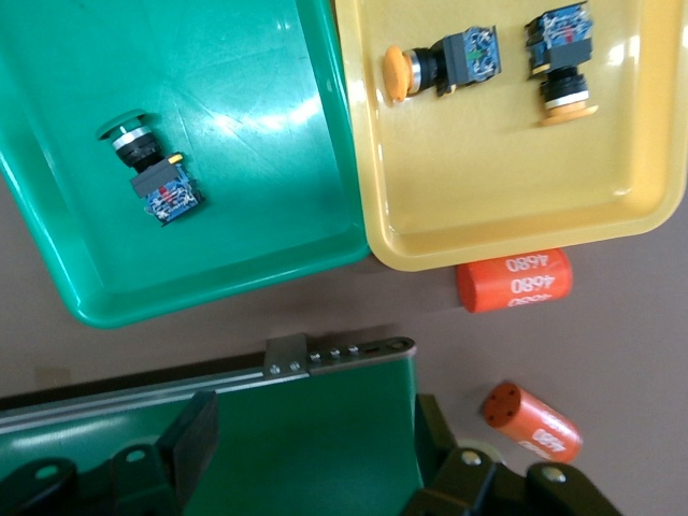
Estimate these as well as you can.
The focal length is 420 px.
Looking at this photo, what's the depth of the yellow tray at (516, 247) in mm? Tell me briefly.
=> Looks like 340 millimeters.
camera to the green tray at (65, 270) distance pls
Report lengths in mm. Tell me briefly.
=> Close to 313 millimeters.
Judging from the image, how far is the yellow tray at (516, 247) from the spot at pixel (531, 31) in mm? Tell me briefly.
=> ~166 millimeters
